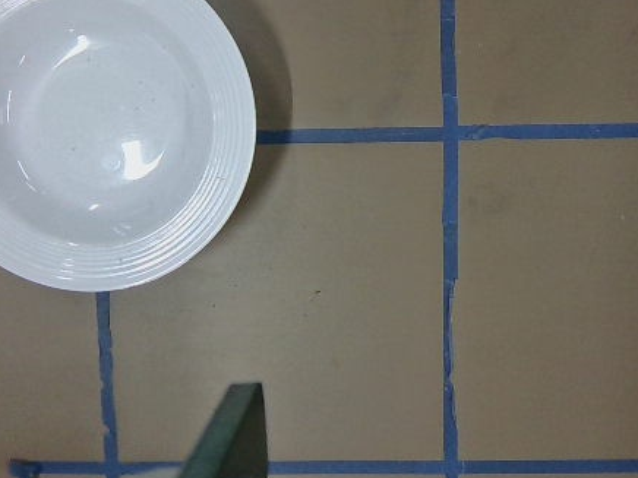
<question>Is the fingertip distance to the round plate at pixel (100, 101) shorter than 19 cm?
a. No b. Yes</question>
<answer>a</answer>
